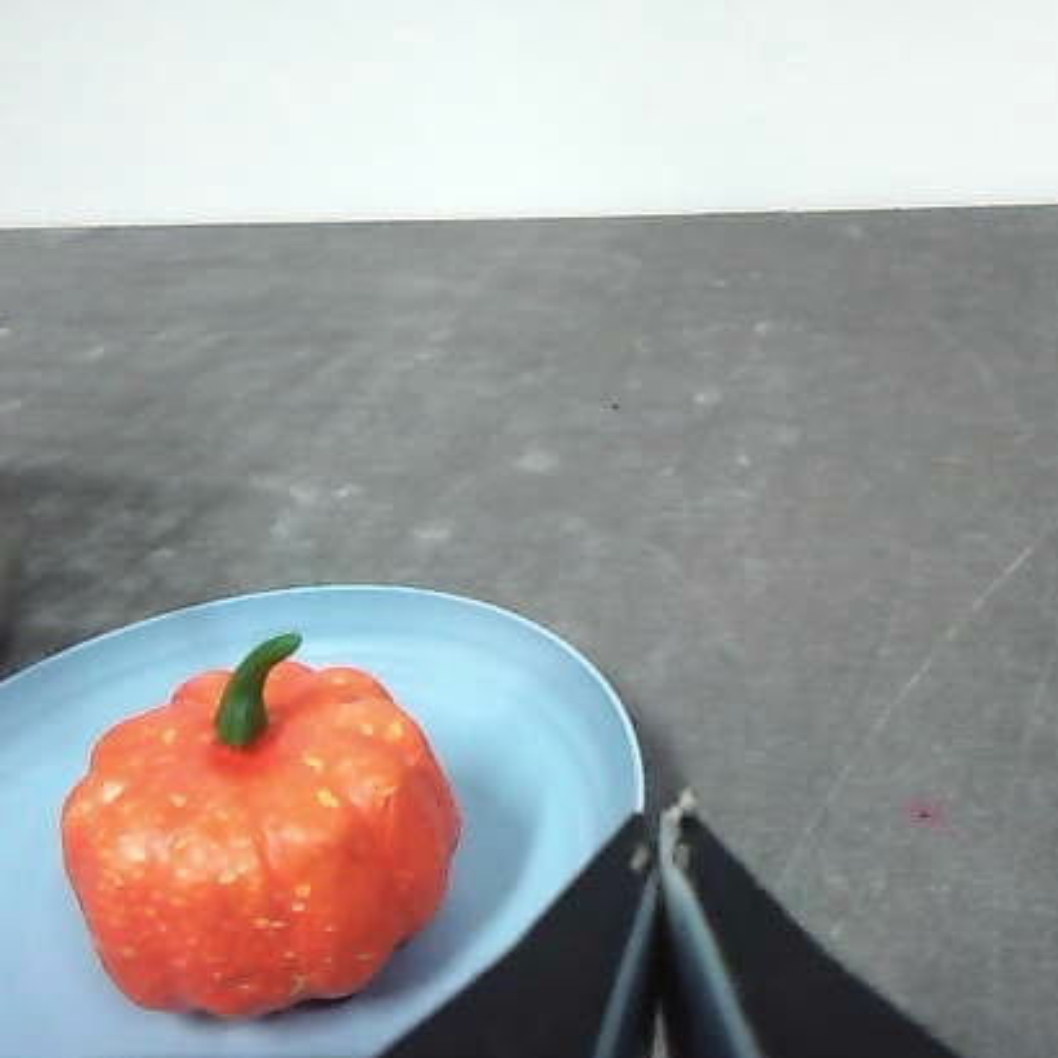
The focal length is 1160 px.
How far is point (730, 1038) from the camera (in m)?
0.086
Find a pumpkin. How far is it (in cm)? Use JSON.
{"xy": [262, 842], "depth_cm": 22.7}
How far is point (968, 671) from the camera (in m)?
0.338
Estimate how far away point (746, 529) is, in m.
0.411
